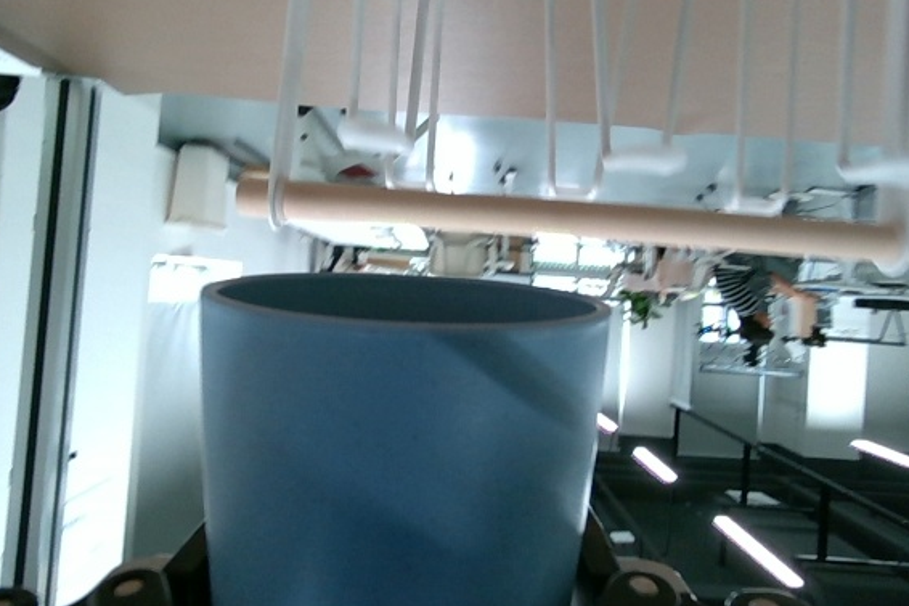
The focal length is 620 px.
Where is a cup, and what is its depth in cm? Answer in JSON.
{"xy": [399, 458], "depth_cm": 9.4}
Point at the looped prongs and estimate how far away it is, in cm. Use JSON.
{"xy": [386, 134], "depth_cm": 27.4}
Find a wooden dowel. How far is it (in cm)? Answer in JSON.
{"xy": [585, 221], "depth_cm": 21.5}
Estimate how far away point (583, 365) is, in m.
0.106
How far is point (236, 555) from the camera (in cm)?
10.4
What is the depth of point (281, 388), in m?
0.095
